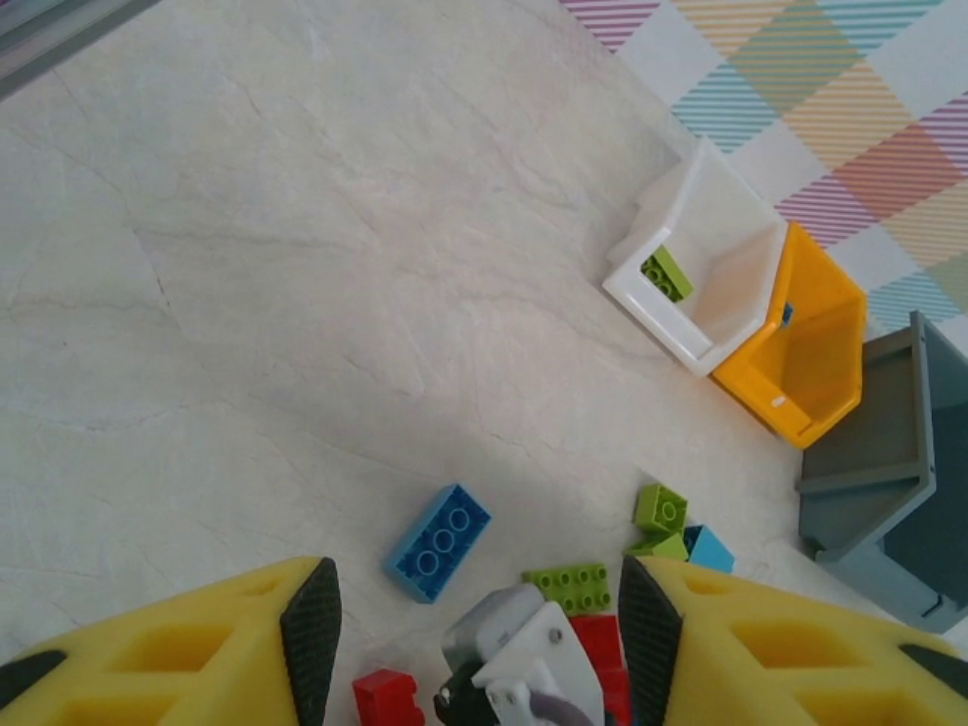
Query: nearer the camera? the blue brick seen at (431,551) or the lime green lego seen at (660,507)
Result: The blue brick
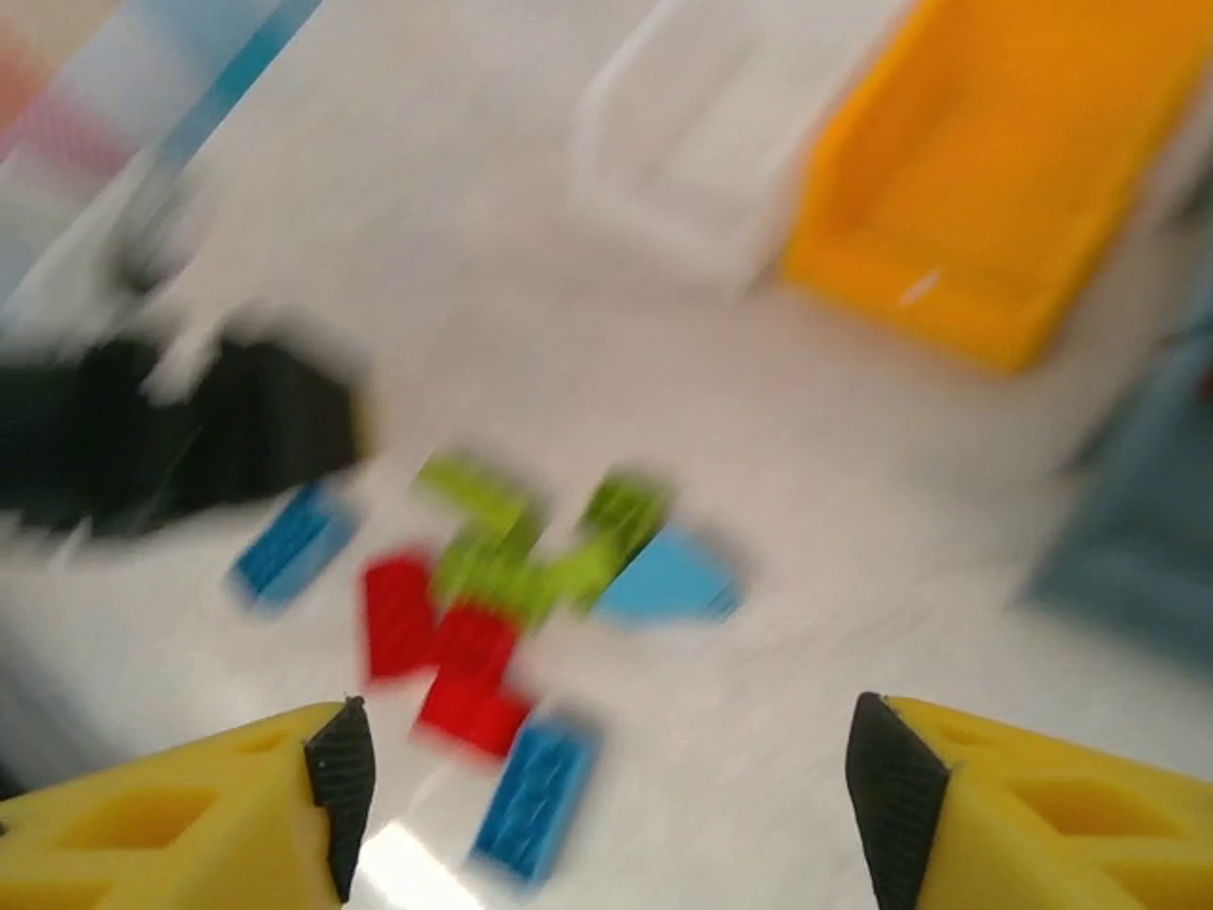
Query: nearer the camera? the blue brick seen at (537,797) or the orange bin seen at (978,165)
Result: The blue brick
